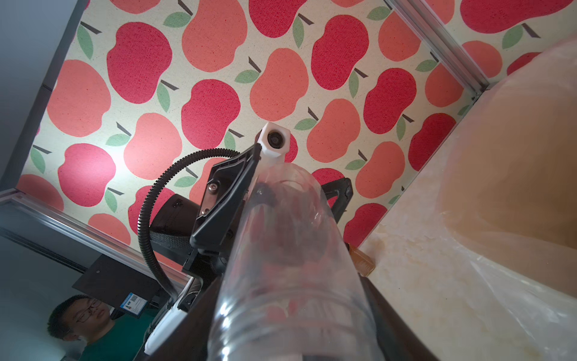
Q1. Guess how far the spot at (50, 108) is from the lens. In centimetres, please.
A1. 53.5 centimetres

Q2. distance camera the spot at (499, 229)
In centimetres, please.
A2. 17.1 centimetres

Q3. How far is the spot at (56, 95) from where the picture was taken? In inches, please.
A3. 20.7 inches

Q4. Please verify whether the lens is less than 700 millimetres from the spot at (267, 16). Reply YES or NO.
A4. YES

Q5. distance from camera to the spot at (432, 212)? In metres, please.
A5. 0.500 metres

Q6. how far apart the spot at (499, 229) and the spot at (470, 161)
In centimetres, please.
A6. 6.1 centimetres

